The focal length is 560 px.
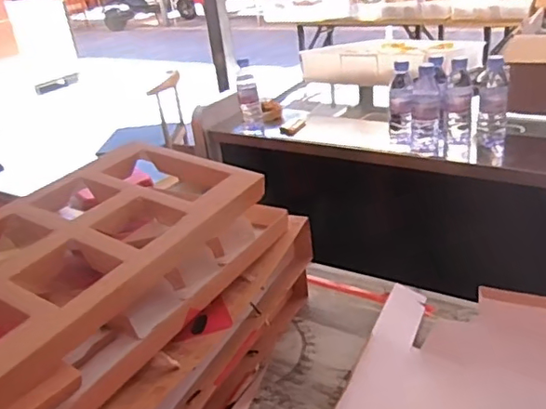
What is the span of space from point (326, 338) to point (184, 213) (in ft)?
1.017

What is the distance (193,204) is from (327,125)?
2.512ft

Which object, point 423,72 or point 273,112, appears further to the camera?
point 273,112

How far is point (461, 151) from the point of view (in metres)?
1.237

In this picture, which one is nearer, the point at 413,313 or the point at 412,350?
the point at 412,350

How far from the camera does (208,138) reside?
1.562m

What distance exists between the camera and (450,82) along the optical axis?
117.8cm

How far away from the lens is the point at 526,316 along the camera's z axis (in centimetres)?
77.2

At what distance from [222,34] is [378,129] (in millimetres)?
1709

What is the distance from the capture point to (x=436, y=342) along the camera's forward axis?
78.0cm

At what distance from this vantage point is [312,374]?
78.0 centimetres

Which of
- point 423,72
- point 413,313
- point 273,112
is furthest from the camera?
point 273,112

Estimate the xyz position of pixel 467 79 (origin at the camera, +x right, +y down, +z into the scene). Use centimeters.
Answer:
(41.0, -26.4, 118.0)

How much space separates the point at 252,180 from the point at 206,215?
94 millimetres

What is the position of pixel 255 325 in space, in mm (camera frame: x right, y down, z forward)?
(-24, 168, 772)

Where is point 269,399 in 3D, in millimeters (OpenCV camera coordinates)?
(-5, 259, 743)

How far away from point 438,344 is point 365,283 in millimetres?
197

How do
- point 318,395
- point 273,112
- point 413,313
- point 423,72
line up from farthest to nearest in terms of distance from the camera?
1. point 273,112
2. point 423,72
3. point 413,313
4. point 318,395

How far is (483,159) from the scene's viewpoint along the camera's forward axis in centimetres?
121.1

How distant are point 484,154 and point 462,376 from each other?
594 millimetres

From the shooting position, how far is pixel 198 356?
2.131 feet

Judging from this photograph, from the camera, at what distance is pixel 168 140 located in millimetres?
2764
